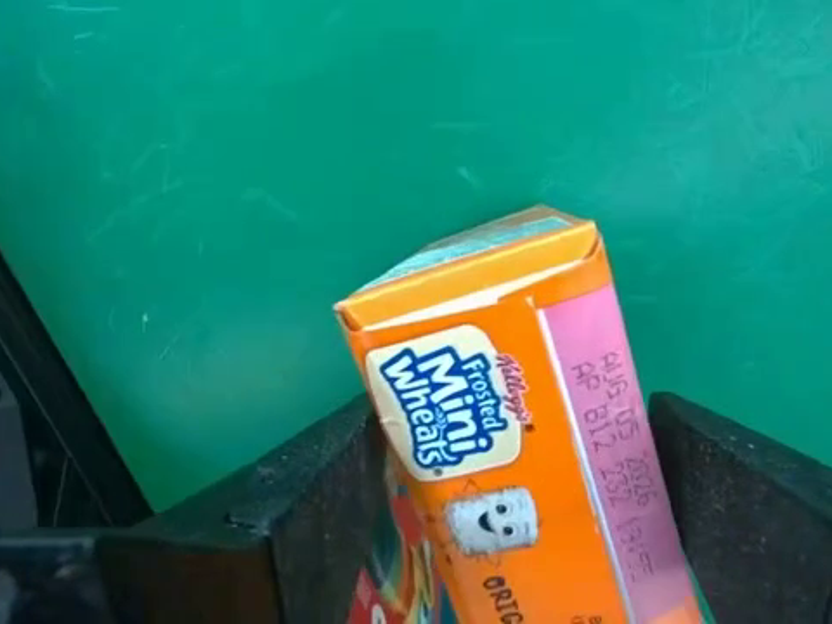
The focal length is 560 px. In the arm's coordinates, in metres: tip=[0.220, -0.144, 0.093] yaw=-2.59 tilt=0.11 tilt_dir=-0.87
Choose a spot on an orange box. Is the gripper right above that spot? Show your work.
Orange box: at (487, 338)
Spot straight below the gripper: (519, 414)
Error right in the image ≈ -0.006 m
Error up in the image ≈ 0.023 m
Image right, in the arm's axes = (cos(yaw), sin(yaw)) = (cos(-2.59), sin(-2.59)) = (-0.852, -0.524)
Image up, in the arm's axes = (-sin(yaw), cos(yaw)) = (0.524, -0.852)
Move = error right × image right + error up × image up = -0.006 × (-0.852, -0.524) + 0.023 × (0.524, -0.852) = (0.017, -0.016) m
New position = tip + move = (0.220, -0.144) + (0.017, -0.016) = (0.237, -0.160) m
Distance to move = √(0.017² + (-0.016)²) = 0.023 m
Lined up (within 0.02 m)? 0.023 ≥ 0.02, so no
